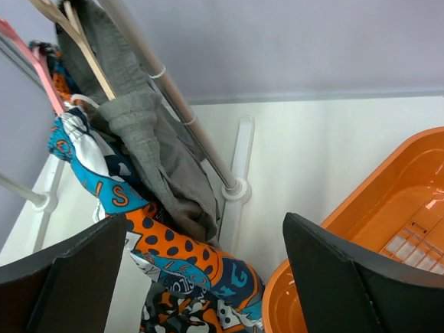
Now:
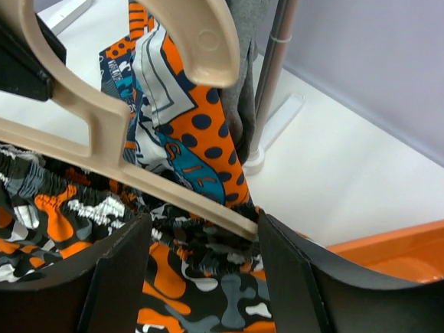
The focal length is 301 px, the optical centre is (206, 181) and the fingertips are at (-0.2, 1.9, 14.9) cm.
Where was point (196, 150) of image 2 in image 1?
[161, 254]
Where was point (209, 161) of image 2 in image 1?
[174, 257]
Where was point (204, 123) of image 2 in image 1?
[153, 240]
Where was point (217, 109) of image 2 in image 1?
[156, 227]
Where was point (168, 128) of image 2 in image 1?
[136, 250]
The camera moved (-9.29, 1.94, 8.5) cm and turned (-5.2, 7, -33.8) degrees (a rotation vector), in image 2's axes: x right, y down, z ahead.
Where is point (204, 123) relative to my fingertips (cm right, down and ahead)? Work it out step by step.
In image 1: (153, 240)
Lens distortion: small
Corrected for the turn = (153, 240) rotated by (5.2, -7, 33.8) degrees = (100, 164)
Disparity in x = 100 - 204 = -104 px
Pixels from centre = 100 - 206 = -106 px
Depth = (focal length * move right - pixels from centre * move ahead) / disparity = (301 * (-9.29) - (-106) * 8.5) / (-104) = (-2796.29 - (-901)) / (-104) = -1895.29 / (-104) = 18.2 cm
Right of the camera = (x - centre x) * depth / focal length = (204 - 206) * 18.2 / 301 = -0.1 cm
Down from the camera = (y - centre y) * depth / focal length = (123 - 181) * 18.2 / 301 = -3.5 cm
Offset = (right, down, depth) - fingertips = (-0.1, -3.5, 18.2) - (-0.2, 1.9, 14.9) = (0.1, -5.4, 3.3) cm
Between the fingers? no
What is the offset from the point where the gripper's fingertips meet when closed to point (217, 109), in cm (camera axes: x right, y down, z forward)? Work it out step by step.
In image 1: (156, 227)
Lens distortion: small
Corrected for the turn = (156, 227) rotated by (5.2, -7, 33.8) degrees = (110, 155)
Disparity in x = 110 - 217 = -107 px
Pixels from centre = 110 - 206 = -96 px
Depth = (focal length * move right - pixels from centre * move ahead) / disparity = (301 * (-9.29) - (-96) * 8.5) / (-107) = (-2796.29 - (-816)) / (-107) = -1980.29 / (-107) = 18.5 cm
Right of the camera = (x - centre x) * depth / focal length = (217 - 206) * 18.5 / 301 = 0.7 cm
Down from the camera = (y - centre y) * depth / focal length = (109 - 181) * 18.5 / 301 = -4.4 cm
Offset = (right, down, depth) - fingertips = (0.7, -4.4, 18.5) - (-0.2, 1.9, 14.9) = (0.9, -6.3, 3.6) cm
Between the fingers? no
